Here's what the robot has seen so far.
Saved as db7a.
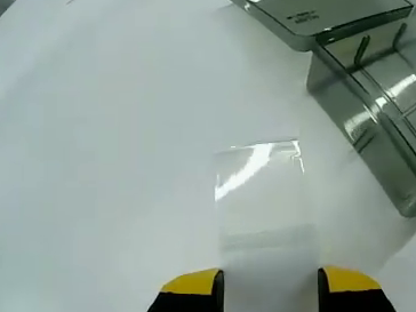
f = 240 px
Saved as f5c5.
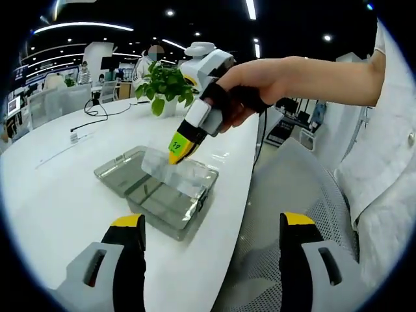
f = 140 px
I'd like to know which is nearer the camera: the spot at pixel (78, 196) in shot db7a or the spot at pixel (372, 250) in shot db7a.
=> the spot at pixel (372, 250) in shot db7a
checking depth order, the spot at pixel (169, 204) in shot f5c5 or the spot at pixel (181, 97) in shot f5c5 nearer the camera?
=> the spot at pixel (169, 204) in shot f5c5
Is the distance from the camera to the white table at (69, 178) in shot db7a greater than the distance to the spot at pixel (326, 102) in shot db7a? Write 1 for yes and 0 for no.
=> 1
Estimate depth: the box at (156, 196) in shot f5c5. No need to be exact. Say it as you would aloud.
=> twenty-five centimetres
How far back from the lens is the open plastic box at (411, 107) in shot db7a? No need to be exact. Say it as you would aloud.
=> thirteen centimetres
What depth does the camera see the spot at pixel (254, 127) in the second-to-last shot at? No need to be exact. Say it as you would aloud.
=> fifteen centimetres
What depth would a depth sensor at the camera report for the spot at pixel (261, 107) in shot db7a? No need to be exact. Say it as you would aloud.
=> fifteen centimetres
